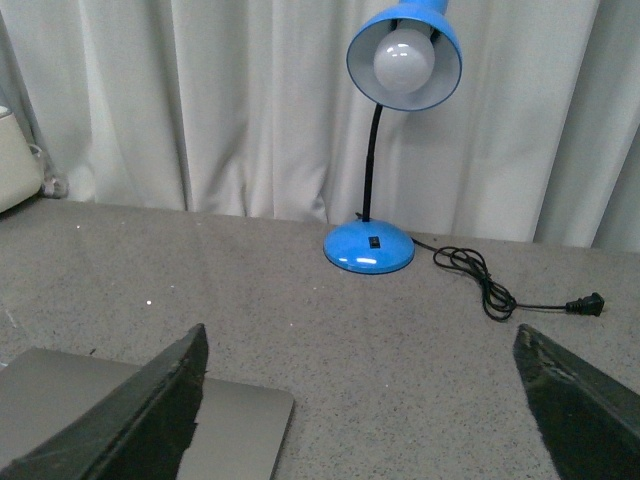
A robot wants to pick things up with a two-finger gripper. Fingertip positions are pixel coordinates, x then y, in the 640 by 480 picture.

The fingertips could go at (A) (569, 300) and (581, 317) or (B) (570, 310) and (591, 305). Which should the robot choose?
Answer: A

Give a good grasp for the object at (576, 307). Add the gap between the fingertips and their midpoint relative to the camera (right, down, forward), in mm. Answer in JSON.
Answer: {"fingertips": [[572, 297], [582, 320]], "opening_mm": 46, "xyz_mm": [321, 80, 492]}

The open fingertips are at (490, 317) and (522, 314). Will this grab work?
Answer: No

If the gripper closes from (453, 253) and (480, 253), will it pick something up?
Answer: No

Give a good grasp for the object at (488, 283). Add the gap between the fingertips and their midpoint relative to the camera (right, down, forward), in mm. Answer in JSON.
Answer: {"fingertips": [[473, 284], [498, 284]], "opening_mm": 34, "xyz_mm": [226, 54, 541]}

